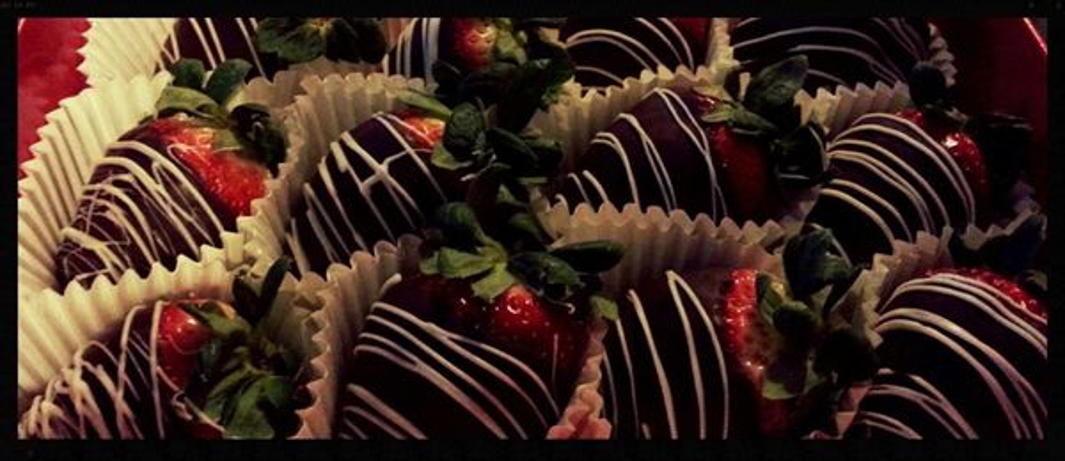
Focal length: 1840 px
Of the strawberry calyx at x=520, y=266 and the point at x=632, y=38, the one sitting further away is the point at x=632, y=38.
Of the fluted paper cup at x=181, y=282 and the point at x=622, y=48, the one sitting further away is the point at x=622, y=48.
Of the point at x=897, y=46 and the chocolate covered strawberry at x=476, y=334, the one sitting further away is the point at x=897, y=46.
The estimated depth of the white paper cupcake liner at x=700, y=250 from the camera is 34.9 centimetres.
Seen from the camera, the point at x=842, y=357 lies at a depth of 31.5 centimetres.
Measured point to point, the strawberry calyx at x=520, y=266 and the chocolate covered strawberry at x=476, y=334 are 1.4 centimetres apart.
